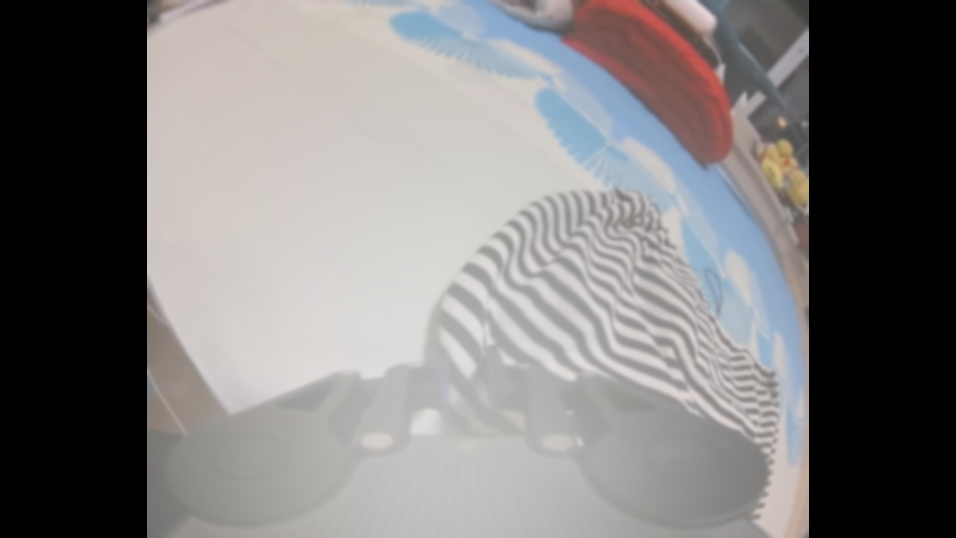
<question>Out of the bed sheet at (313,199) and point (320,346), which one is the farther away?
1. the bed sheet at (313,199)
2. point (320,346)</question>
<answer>1.</answer>
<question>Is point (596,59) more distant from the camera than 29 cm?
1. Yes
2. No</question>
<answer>1.</answer>
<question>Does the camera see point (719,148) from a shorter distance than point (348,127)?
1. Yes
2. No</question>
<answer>2.</answer>
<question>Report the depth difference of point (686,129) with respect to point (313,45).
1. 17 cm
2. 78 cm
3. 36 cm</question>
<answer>3.</answer>
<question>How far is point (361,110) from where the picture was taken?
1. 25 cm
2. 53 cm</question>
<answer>1.</answer>
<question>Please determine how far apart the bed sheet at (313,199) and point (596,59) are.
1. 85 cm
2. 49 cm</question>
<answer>1.</answer>
